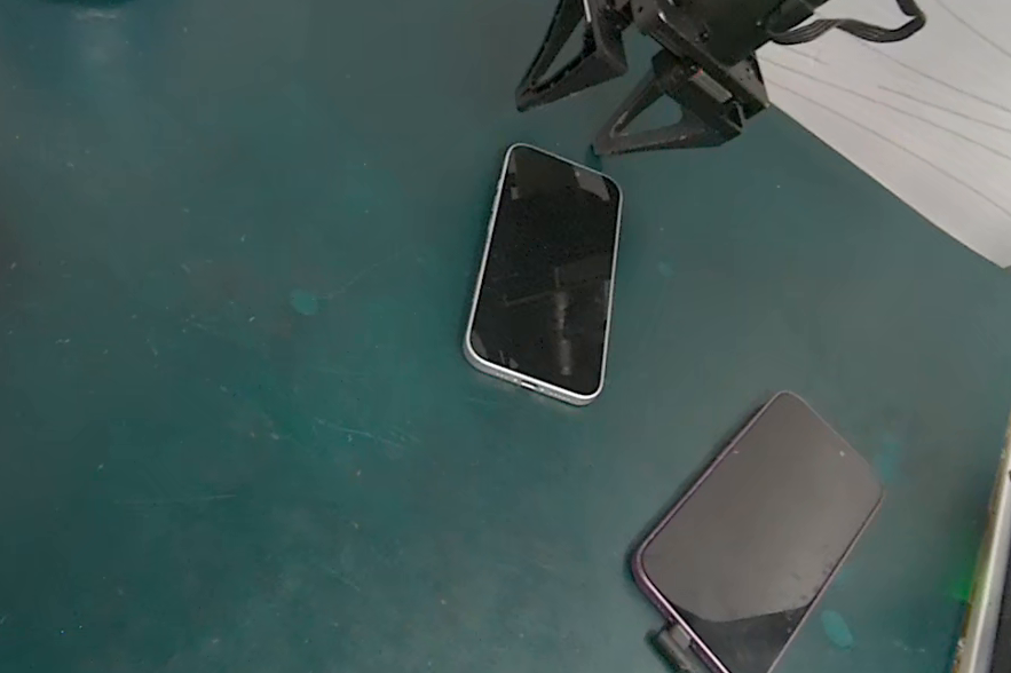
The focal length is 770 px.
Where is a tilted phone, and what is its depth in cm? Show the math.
Position in the image: (544, 274)
Opposite edges: (481, 259), (613, 288)
Size in pixels = sqrt((613 - 481)^2 + (288 - 259)^2) = 135 px
True size: about 7.4 cm
Depth = focal length * true size / size in pixels = 770 * 7.4 / 135 = 42.2 cm
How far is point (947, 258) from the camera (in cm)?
53.7
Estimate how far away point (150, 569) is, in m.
0.28
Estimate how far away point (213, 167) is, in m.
0.38
